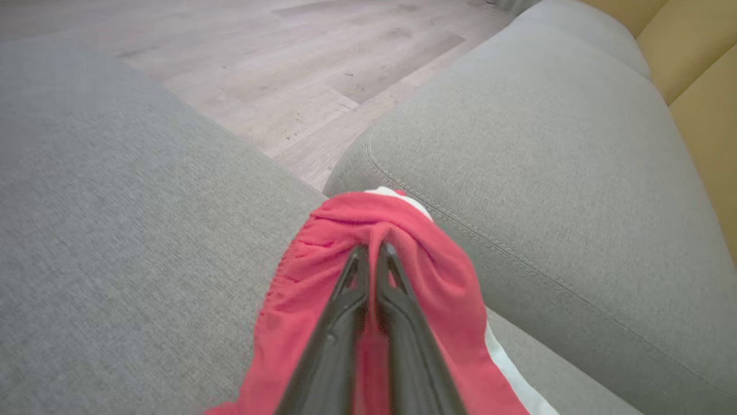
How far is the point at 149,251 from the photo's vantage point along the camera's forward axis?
0.161 metres

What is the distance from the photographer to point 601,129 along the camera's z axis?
448mm

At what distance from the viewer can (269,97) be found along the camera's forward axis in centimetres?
92.6

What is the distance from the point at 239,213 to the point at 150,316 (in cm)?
8.0

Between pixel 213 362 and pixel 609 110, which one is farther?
pixel 609 110

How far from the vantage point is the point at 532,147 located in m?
0.367

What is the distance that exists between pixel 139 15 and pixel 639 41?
2.414 metres

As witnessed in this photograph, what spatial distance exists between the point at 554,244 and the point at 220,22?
4.810 ft

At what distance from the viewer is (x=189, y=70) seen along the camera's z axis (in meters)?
0.917

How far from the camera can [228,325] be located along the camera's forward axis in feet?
0.483

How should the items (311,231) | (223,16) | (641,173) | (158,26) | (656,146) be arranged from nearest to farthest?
1. (311,231)
2. (641,173)
3. (656,146)
4. (158,26)
5. (223,16)

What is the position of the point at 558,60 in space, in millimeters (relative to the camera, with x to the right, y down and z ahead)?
(432, -388, 629)

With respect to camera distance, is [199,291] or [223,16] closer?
[199,291]

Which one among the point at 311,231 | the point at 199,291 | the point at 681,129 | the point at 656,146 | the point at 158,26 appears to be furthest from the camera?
the point at 158,26

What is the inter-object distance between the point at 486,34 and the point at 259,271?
7.723 ft

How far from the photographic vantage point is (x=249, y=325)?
150 mm

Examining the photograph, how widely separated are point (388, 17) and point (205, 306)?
6.466ft

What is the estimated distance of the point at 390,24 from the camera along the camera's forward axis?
1.566 m

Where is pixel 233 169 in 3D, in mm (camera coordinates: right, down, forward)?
(-105, -48, 220)

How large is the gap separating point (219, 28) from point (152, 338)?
1398mm

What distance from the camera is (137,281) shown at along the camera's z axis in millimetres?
149

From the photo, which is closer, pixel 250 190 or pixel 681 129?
pixel 250 190

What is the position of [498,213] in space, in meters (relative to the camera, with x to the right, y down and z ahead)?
(0.140, -0.019, 0.306)
